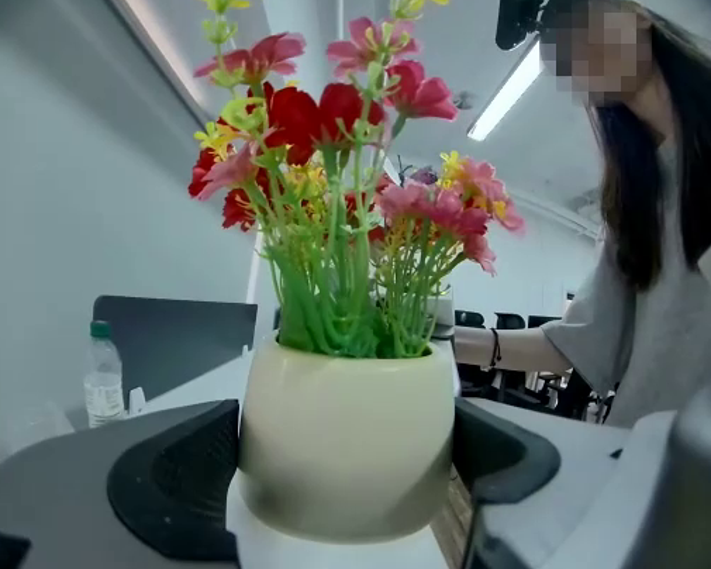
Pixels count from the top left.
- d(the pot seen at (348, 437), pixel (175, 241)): 988 millimetres
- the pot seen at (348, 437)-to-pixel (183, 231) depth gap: 681 millimetres
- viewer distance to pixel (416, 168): 2375 millimetres
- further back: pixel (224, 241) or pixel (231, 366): pixel (224, 241)
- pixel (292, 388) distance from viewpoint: 59 millimetres
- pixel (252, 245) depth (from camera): 1369 millimetres
